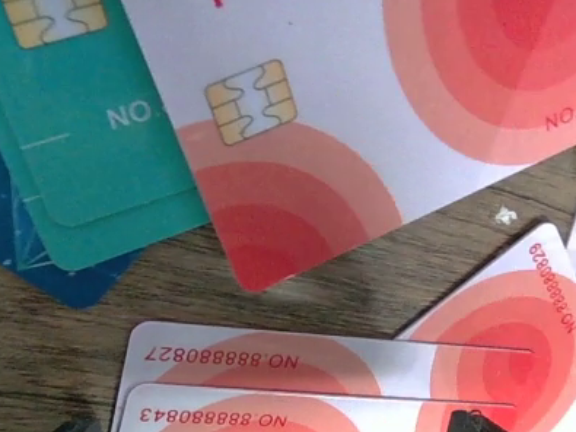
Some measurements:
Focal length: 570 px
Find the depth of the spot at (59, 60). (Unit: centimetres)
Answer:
6.8 cm
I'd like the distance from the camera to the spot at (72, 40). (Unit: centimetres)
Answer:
6.8 cm
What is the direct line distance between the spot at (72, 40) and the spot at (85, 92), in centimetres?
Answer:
0.6 cm
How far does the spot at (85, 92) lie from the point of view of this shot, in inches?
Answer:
2.8 in
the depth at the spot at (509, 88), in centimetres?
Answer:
8.8 cm
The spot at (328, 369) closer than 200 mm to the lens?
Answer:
yep
